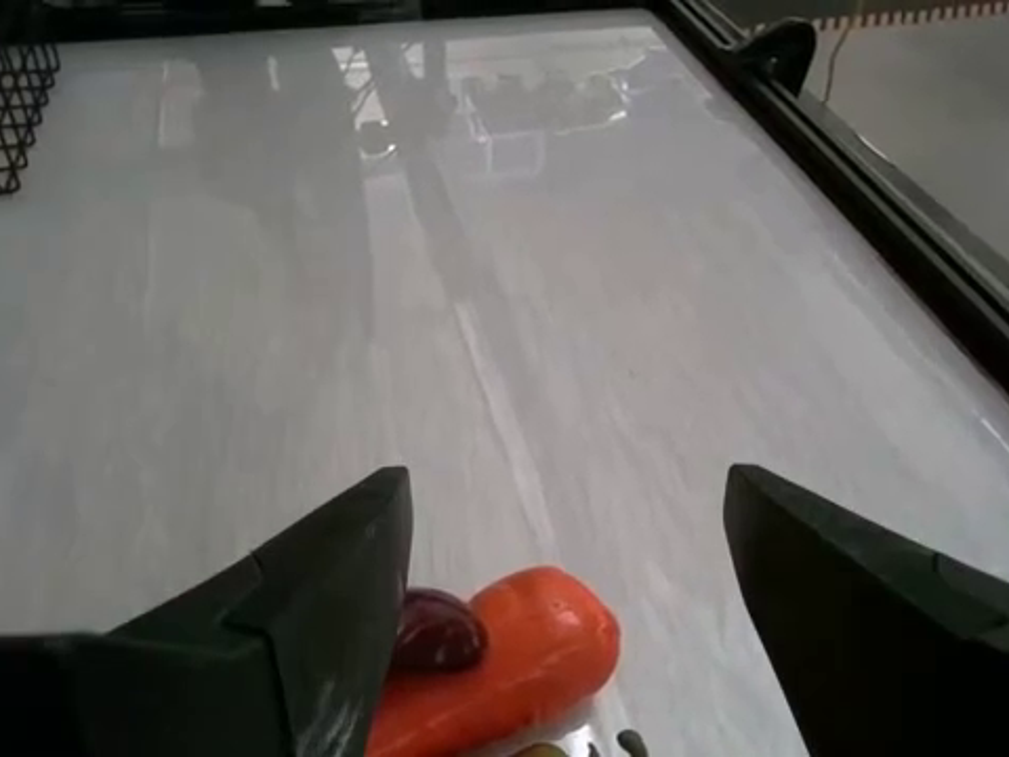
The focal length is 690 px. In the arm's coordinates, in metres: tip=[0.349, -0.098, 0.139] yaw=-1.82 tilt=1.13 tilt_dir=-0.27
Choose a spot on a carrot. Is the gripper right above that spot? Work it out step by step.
Carrot: at (509, 644)
Where the gripper would land: (526, 738)
Gap right in the image ≈ -0.005 m
Gap up in the image ≈ 0.020 m
Image right, in the arm's axes = (cos(yaw), sin(yaw)) = (cos(-1.82), sin(-1.82)) = (-0.247, -0.969)
Image up, in the arm's axes = (-sin(yaw), cos(yaw)) = (0.969, -0.247)
Move = gap right · image right + gap up · image up = -0.005 · (-0.247, -0.969) + 0.020 · (0.969, -0.247) = (0.021, 0.000) m
Goal = tip + move = (0.349, -0.098) + (0.021, 0.000) = (0.370, -0.098) m
Distance to move = √(0.021² + 0.000²) = 0.021 m
Lined up (within 0.02 m)? 0.021 ≥ 0.02, so no
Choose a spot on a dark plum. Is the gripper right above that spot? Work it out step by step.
Dark plum: at (438, 627)
Where the gripper would land: (526, 738)
Gap right in the image ≈ -0.025 m
Gap up in the image ≈ 0.018 m
Image right, in the arm's axes = (cos(yaw), sin(yaw)) = (cos(-1.82), sin(-1.82)) = (-0.247, -0.969)
Image up, in the arm's axes = (-sin(yaw), cos(yaw)) = (0.969, -0.247)
Move = gap right · image right + gap up · image up = -0.025 · (-0.247, -0.969) + 0.018 · (0.969, -0.247) = (0.024, 0.020) m
Goal = tip + move = (0.349, -0.098) + (0.024, 0.020) = (0.373, -0.078) m
Distance to move = √(0.024² + 0.020²) = 0.031 m
Lined up (within 0.02 m)? 0.031 ≥ 0.02, so no
